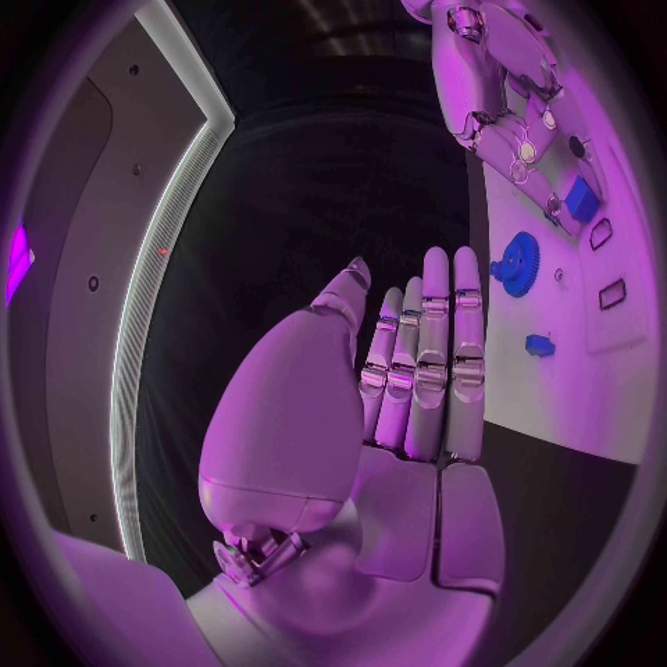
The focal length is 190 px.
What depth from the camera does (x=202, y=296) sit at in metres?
0.688

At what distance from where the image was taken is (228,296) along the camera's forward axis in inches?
25.64

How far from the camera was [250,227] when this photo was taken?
692 millimetres

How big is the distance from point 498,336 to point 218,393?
2.530 ft

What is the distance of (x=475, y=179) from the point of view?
0.867ft

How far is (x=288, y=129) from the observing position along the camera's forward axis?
0.792 metres

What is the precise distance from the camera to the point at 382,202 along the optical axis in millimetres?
591

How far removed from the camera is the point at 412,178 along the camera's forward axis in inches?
23.14

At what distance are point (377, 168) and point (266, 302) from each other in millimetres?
586

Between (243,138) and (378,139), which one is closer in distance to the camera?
(378,139)

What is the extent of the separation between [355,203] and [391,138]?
14.39 inches

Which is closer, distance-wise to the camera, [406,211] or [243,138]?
[406,211]

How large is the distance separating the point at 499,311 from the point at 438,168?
0.658m

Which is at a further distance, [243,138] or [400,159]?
[243,138]

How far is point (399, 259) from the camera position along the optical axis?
0.549 m

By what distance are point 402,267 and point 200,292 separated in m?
0.814

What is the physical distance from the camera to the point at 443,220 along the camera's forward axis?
0.547 meters

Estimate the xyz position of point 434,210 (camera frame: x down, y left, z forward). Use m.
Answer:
(-0.342, -0.334, 0.551)

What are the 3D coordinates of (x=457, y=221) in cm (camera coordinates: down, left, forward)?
(-32.4, -43.2, 55.2)

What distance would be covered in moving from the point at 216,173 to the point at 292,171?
635 mm

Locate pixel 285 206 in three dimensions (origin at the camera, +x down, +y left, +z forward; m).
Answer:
(-0.407, 0.208, 0.671)
